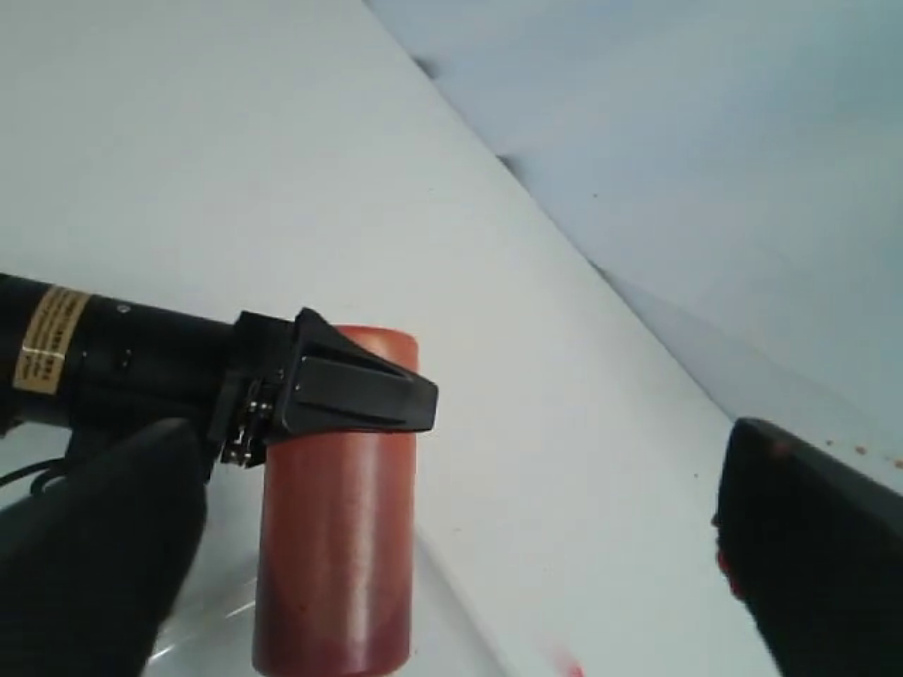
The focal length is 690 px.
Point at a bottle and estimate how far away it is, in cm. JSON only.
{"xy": [336, 536], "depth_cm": 29.5}
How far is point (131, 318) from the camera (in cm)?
29.5
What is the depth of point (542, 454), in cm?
56.1
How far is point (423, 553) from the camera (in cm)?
47.0
